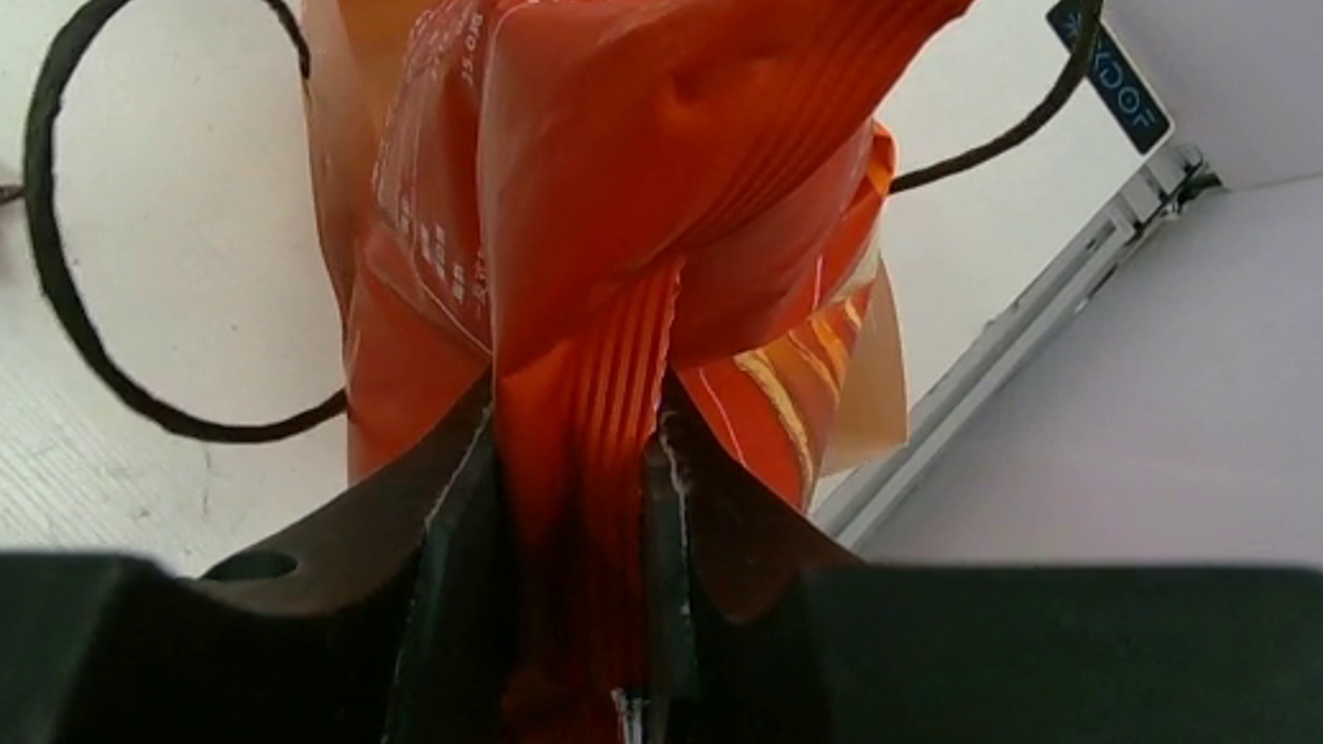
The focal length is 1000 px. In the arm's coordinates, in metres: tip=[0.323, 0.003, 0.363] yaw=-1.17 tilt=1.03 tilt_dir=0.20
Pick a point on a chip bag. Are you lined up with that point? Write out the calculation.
Chip bag: pixel (606, 162)
Where the gripper would land if lowered straight down: (584, 384)
Gap right in the picture ≈ -0.009 m, after correcting for the viewing angle (in raw pixels, the point is right of the landing spot)
Gap up in the picture ≈ 0.025 m
Picture right, in the arm's axes = (cos(yaw), sin(yaw)) = (cos(-1.17), sin(-1.17)) = (0.390, -0.921)
Picture up, in the arm's axes = (-sin(yaw), cos(yaw)) = (0.921, 0.390)
Move = gap right * picture right + gap up * picture up = -0.009 * (0.390, -0.921) + 0.025 * (0.921, 0.390) = (0.020, 0.018) m
Target = tip + move = (0.323, 0.003) + (0.020, 0.018) = (0.343, 0.021) m
Distance to move = sqrt(0.020^2 + 0.018^2) = 0.027 m
Lined up (within 0.02 m)? 0.027 >= 0.02, so no
